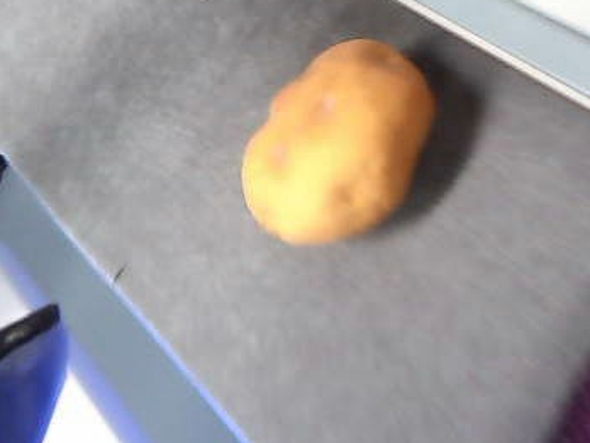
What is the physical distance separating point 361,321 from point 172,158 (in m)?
0.143

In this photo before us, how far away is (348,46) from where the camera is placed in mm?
321

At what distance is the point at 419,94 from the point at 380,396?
0.124 metres

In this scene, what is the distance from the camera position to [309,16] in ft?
1.254

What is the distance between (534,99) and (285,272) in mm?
134

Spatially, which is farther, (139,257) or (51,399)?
(139,257)

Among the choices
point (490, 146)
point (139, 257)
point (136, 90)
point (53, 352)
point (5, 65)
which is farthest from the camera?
point (5, 65)

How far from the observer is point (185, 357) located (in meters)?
0.369

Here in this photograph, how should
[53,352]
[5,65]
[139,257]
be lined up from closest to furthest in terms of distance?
[53,352] → [139,257] → [5,65]

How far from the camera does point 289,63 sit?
15.00 inches

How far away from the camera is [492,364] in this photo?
0.293 m

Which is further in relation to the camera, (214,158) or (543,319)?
(214,158)

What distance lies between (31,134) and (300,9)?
0.619 feet

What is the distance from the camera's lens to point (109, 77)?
17.51 inches

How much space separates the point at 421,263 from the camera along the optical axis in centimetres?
31.9

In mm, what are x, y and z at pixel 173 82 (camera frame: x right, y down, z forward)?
(-66, -76, 418)

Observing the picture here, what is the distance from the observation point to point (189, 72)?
41.4 centimetres

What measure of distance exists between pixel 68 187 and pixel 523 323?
0.267 m

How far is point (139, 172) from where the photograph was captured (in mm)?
414

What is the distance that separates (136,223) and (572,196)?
8.74 inches

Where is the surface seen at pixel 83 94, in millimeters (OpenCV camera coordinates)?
(-123, -75, 453)

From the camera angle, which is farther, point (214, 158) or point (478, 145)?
point (214, 158)

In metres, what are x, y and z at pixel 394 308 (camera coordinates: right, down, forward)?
(0.042, 0.036, 0.320)
